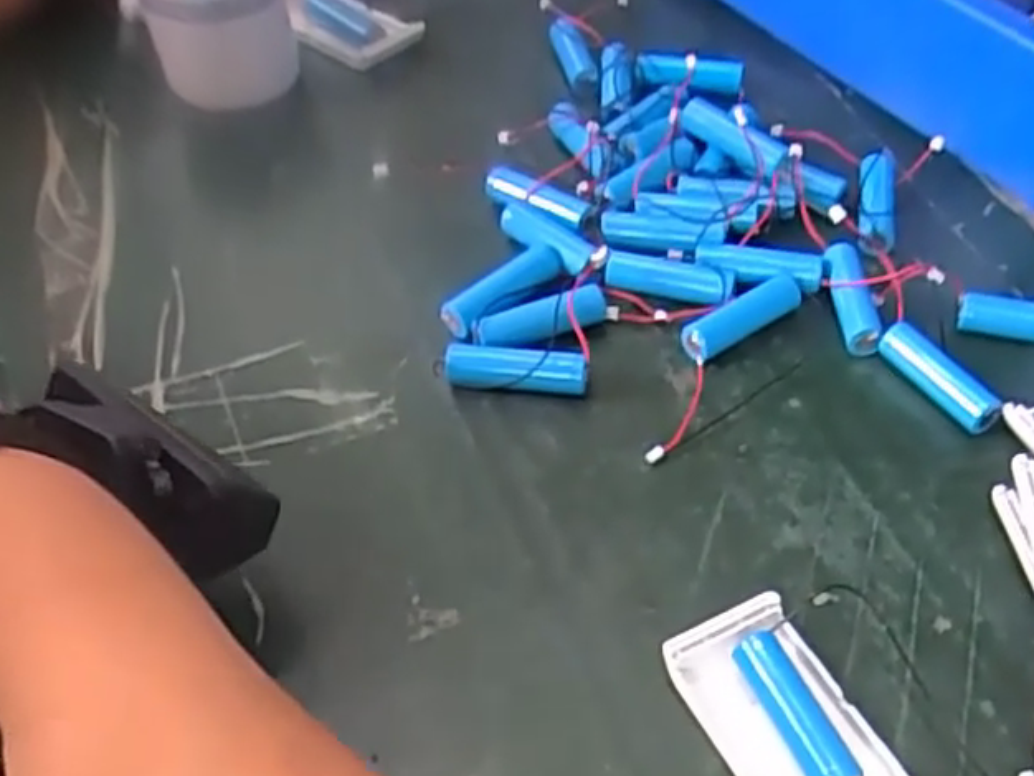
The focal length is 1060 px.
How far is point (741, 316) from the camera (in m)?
0.387
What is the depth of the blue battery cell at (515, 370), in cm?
37.2
